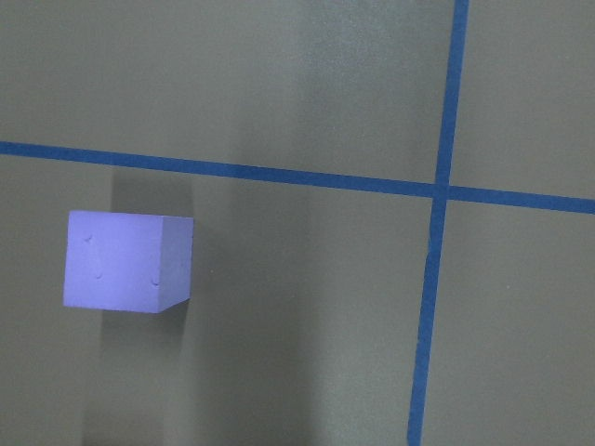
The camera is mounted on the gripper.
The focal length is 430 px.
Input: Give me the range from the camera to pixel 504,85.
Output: 31.3 centimetres.
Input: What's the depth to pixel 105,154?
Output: 33.9 centimetres.
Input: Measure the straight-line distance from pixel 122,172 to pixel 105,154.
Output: 2.0 centimetres.
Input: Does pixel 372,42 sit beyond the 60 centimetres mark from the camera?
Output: No.
